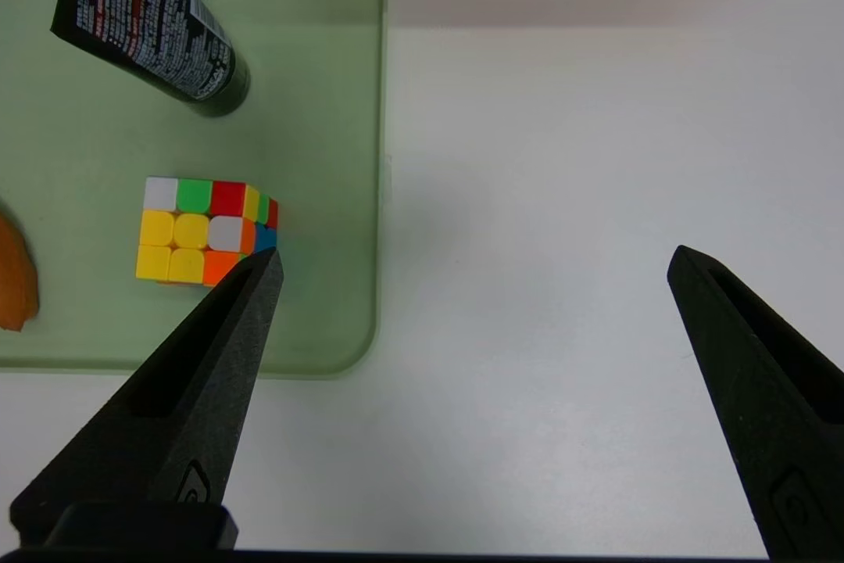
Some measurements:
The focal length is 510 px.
range to the puzzle cube - 267 mm
the puzzle cube width across - 72 mm
front-most of the tray, the black tube - the black tube
